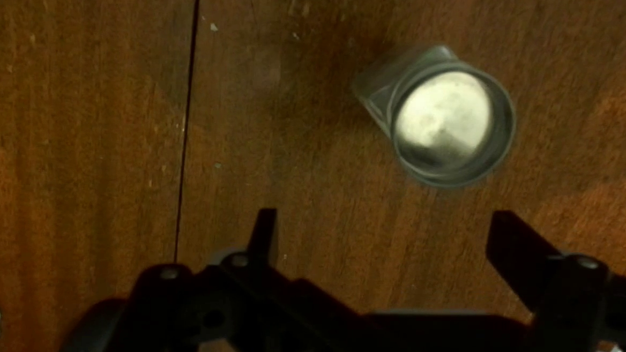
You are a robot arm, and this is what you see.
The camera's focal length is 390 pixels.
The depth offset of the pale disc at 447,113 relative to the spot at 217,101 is -4 inches.
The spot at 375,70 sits 9 inches from the camera.
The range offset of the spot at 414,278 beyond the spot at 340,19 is 2 inches.
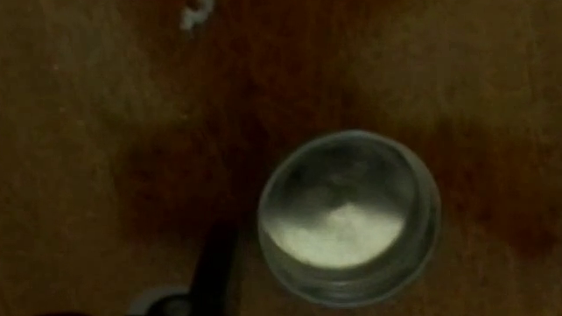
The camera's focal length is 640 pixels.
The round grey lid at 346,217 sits 6 inches from the camera.
